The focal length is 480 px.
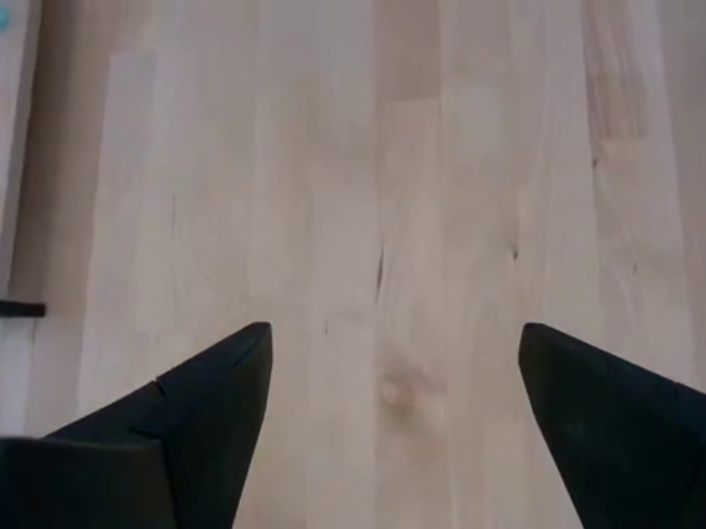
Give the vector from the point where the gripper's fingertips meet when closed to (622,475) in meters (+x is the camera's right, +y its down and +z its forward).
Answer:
(0.031, 0.012, -0.038)

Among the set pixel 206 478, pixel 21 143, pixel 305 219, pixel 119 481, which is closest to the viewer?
pixel 119 481

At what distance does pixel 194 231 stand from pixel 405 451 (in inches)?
8.69

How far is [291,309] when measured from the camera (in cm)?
33.5

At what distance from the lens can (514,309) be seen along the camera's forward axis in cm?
29.9

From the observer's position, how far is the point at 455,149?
1.065 feet

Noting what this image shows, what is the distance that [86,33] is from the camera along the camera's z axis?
0.423 meters

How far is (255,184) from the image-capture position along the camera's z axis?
14.09 inches

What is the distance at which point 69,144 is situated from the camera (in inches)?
16.03

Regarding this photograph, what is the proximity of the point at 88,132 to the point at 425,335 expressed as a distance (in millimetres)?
329

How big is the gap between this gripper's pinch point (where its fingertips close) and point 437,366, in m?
0.205

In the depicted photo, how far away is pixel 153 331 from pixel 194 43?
0.237 m

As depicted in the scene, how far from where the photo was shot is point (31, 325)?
15.25 inches

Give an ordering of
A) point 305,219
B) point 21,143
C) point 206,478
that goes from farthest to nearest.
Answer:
1. point 21,143
2. point 305,219
3. point 206,478

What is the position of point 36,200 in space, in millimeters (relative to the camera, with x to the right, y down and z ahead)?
(-273, -55, 406)

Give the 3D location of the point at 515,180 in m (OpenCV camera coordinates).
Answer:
(0.106, -0.055, 0.311)

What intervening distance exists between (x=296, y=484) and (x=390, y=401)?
85 mm

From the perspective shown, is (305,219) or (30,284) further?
(30,284)

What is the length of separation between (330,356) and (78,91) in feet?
1.061

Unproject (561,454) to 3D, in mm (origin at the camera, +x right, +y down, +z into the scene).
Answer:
(39, 36, 89)

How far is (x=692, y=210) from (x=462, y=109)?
154mm

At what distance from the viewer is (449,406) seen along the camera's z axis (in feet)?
0.981

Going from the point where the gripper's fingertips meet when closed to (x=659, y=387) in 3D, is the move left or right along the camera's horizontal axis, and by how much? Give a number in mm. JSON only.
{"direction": "right", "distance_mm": 37}

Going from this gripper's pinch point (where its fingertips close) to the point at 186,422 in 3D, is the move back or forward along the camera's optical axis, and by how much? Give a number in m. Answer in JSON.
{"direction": "back", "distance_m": 0.044}

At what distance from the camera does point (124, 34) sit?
0.412m

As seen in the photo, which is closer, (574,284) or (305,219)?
(574,284)

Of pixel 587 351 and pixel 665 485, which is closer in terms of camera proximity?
pixel 665 485
